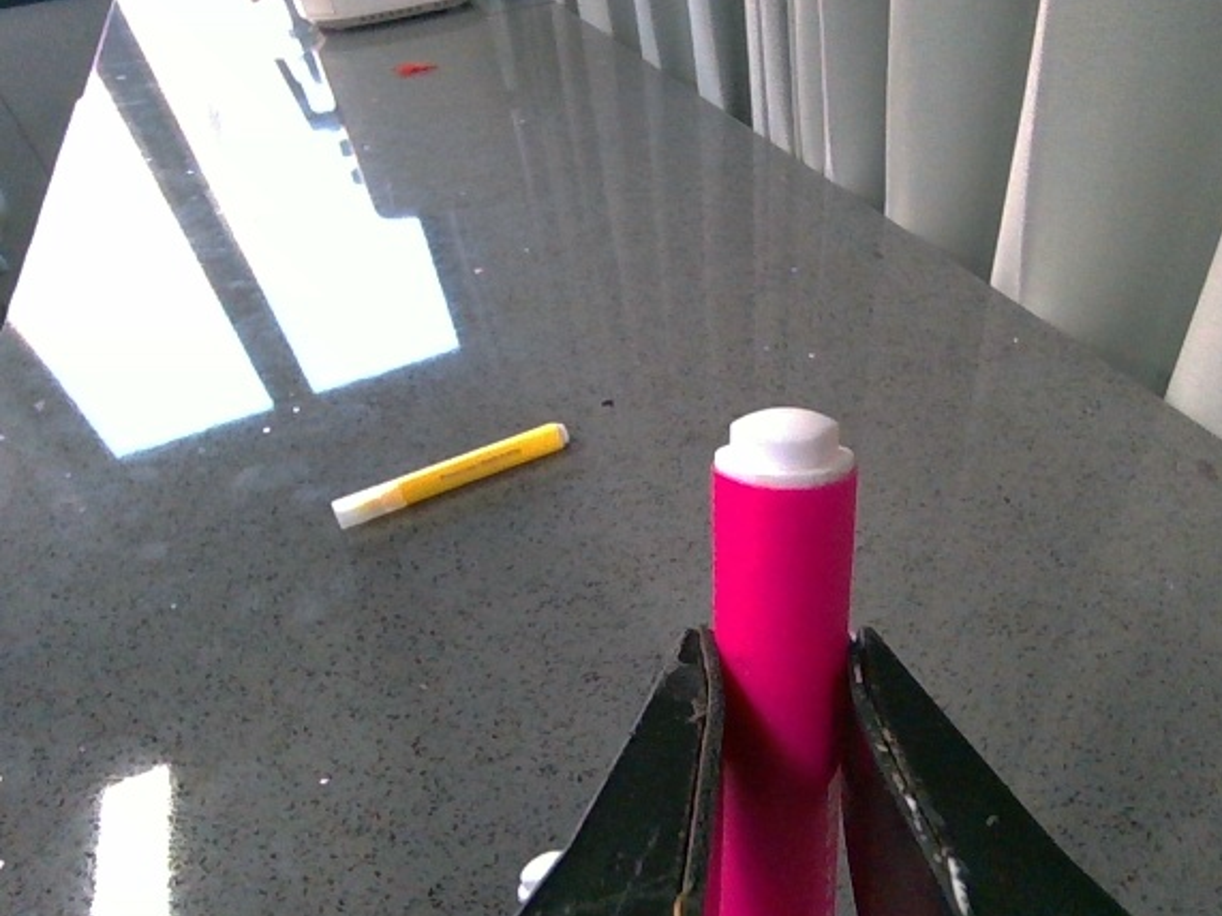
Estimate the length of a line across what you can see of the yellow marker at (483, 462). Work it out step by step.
Real span ≈ 13.3 cm
Edges: (337, 515), (567, 432)
Span in pixels = √((567 - 337)² + (515 - 432)²) = 245 px
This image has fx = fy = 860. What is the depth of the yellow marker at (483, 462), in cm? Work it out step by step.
Distance from the camera = focal length · real span / span in pixels = 860 · 13.3 / 245 = 46.7 cm
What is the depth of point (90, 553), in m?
0.466
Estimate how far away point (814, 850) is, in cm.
9.7
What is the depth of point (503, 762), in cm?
34.8
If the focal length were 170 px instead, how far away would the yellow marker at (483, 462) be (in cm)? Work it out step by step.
Distance from the camera = focal length · real span / span in pixels = 170 · 13.3 / 245 = 9.2 cm
